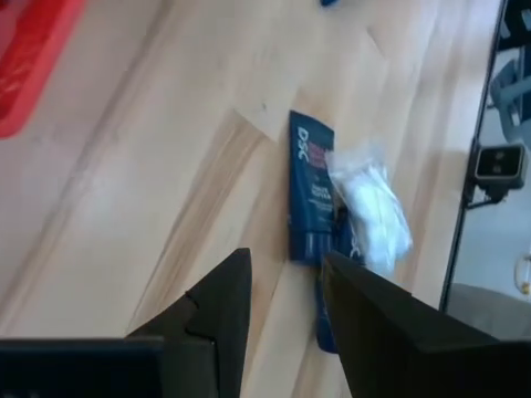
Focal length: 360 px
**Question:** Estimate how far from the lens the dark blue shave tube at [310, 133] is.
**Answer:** 25.0 cm

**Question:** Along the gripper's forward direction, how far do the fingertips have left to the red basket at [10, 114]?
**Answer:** 1.1 cm

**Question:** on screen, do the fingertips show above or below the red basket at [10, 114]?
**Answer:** below

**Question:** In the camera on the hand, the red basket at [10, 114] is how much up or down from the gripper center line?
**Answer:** up: 4.4 cm

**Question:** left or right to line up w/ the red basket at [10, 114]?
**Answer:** left

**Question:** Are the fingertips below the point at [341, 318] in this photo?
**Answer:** no

